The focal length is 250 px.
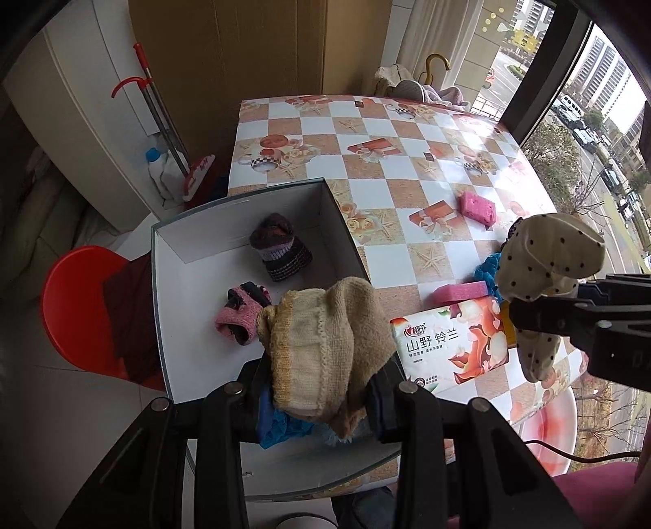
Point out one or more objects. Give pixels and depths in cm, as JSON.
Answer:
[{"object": "tissue pack", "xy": [452, 342], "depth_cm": 23.5}, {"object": "bottle", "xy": [157, 171], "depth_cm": 84.7}, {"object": "white open box", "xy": [163, 293], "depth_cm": 22.3}, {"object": "beige knitted sock", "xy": [326, 346], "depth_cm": 8.6}, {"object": "dark striped sock", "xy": [281, 252], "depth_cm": 27.6}, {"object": "mop", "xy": [163, 122], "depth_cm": 55.3}]

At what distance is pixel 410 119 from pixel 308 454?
2.143 feet

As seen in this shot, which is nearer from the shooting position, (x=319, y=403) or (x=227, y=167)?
(x=319, y=403)

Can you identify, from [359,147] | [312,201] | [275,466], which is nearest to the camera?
[275,466]

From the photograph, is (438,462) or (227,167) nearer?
(438,462)

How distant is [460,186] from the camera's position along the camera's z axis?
40.5 centimetres

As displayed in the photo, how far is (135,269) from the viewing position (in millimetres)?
523

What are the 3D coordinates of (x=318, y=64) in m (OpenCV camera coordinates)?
(-0.004, -0.601, 0.519)

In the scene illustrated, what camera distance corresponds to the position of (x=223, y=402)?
0.226 feet

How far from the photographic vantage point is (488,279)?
29.2 centimetres

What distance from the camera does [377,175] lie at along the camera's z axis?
1.295 feet

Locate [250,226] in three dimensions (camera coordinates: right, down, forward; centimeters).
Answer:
(-8.7, -6.4, 30.1)

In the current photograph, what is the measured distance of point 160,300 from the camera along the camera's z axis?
0.211 meters

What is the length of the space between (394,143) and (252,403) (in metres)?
0.504

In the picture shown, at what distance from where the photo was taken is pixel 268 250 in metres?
0.263

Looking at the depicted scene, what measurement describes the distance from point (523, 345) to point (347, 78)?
35.68 inches

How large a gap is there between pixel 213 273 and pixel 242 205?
0.107m

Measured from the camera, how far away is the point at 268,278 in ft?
1.041
